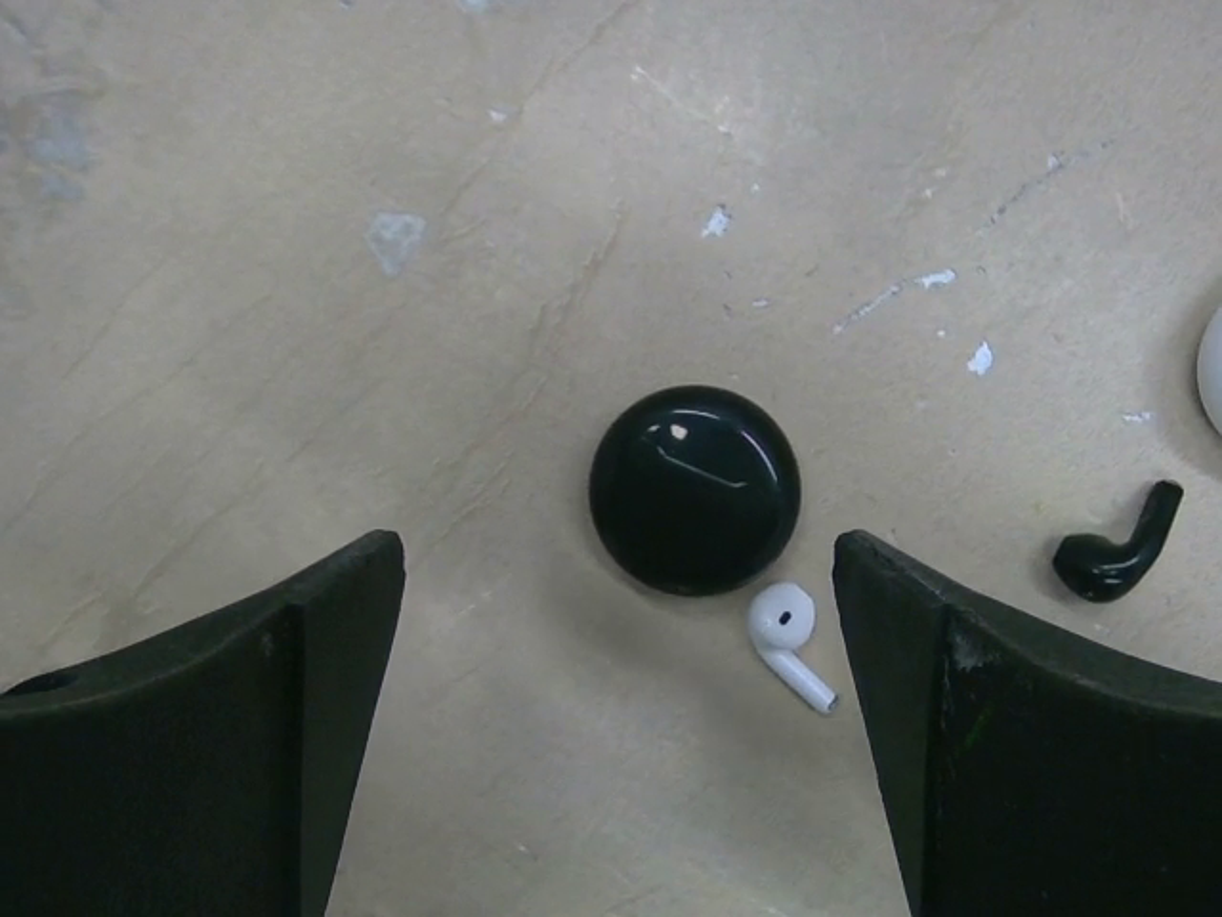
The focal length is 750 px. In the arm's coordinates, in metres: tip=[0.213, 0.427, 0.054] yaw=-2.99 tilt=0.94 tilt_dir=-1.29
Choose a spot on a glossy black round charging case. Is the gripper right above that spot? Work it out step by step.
Glossy black round charging case: pixel (692, 490)
Where the gripper would land: (635, 541)
Offset right in the picture ≈ 0.013 m
Offset up in the picture ≈ 0.012 m
Picture right, in the arm's axes = (cos(yaw), sin(yaw)) = (cos(-2.99), sin(-2.99)) = (-0.989, -0.151)
Picture up, in the arm's axes = (-sin(yaw), cos(yaw)) = (0.151, -0.989)
Move = offset right × picture right + offset up × picture up = 0.013 × (-0.989, -0.151) + 0.012 × (0.151, -0.989) = (-0.011, -0.014) m
New position = tip + move = (0.213, 0.427) + (-0.011, -0.014) = (0.202, 0.413) m
Distance to move = √((-0.011)² + (-0.014)²) = 0.018 m
Lined up (within 0.02 m)? 0.018 < 0.02, so yes
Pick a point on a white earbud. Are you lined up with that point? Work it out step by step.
White earbud: pixel (787, 640)
Where the gripper would land: (635, 541)
Offset right in the picture ≈ 0.034 m
Offset up in the picture ≈ -0.023 m
Picture right, in the arm's axes = (cos(yaw), sin(yaw)) = (cos(-2.99), sin(-2.99)) = (-0.989, -0.151)
Picture up, in the arm's axes = (-sin(yaw), cos(yaw)) = (0.151, -0.989)
Move = offset right × picture right + offset up × picture up = 0.034 × (-0.989, -0.151) + (-0.023) × (0.151, -0.989) = (-0.037, 0.018) m
New position = tip + move = (0.213, 0.427) + (-0.037, 0.018) = (0.176, 0.445) m
Distance to move = √((-0.037)² + 0.018²) = 0.041 m
Lined up (within 0.02 m)? 0.041 ≥ 0.02, so no
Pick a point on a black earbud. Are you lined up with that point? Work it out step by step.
Black earbud: pixel (1117, 551)
Where the gripper would land: (635, 541)
Offset right in the picture ≈ 0.106 m
Offset up in the picture ≈ -0.002 m
Picture right, in the arm's axes = (cos(yaw), sin(yaw)) = (cos(-2.99), sin(-2.99)) = (-0.989, -0.151)
Picture up, in the arm's axes = (-sin(yaw), cos(yaw)) = (0.151, -0.989)
Move = offset right × picture right + offset up × picture up = 0.106 × (-0.989, -0.151) + (-0.002) × (0.151, -0.989) = (-0.105, -0.014) m
New position = tip + move = (0.213, 0.427) + (-0.105, -0.014) = (0.108, 0.413) m
Distance to move = √((-0.105)² + (-0.014)²) = 0.106 m
Lined up (within 0.02 m)? 0.106 ≥ 0.02, so no
